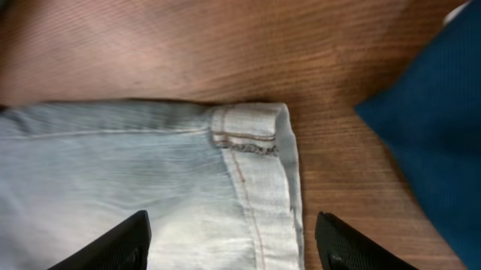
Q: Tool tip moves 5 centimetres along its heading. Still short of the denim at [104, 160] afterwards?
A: Yes
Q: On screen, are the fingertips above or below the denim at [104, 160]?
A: Below
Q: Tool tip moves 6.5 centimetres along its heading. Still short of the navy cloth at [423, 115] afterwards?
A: No
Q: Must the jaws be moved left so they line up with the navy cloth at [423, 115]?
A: No
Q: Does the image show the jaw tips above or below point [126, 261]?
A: Above
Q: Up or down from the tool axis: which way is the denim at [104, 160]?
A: Down
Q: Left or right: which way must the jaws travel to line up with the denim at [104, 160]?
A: Left
